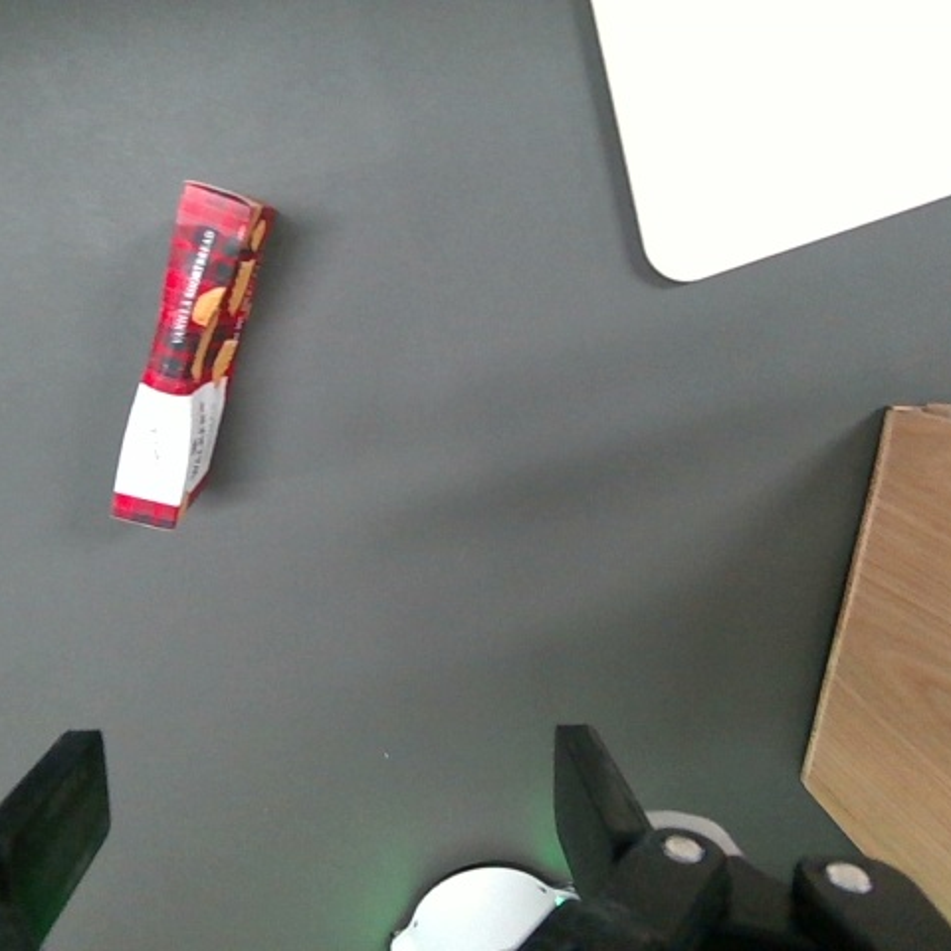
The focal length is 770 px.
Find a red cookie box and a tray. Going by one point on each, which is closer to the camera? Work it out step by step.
Red cookie box: pixel (189, 359), depth ~ 46.8 cm
Tray: pixel (813, 117), depth ~ 52.5 cm
Compare the depths: 46.8 < 52.5
Closer to the camera: red cookie box
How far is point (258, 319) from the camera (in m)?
0.55
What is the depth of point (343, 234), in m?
0.54
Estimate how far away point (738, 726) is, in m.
0.68
